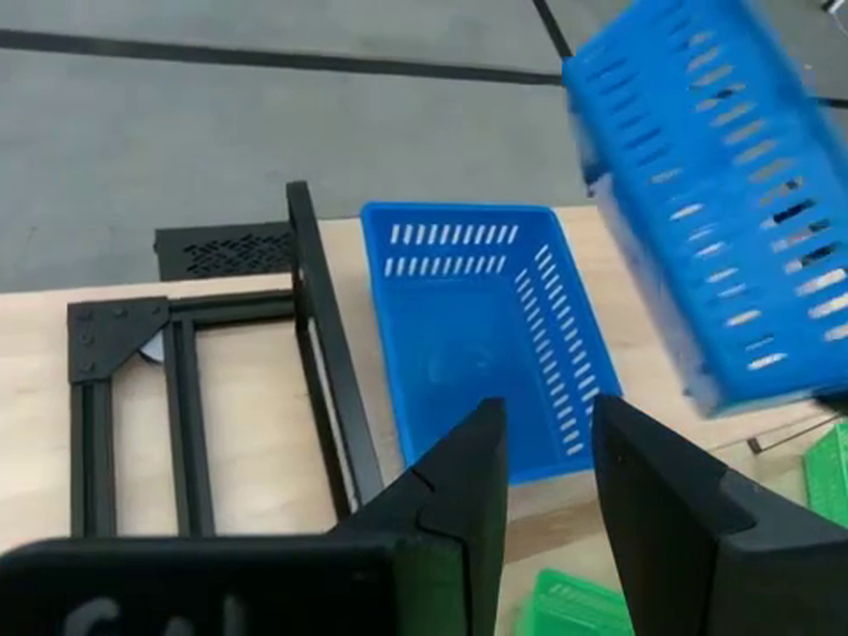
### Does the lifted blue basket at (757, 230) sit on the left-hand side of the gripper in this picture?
No

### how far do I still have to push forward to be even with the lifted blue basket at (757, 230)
11.5 centimetres

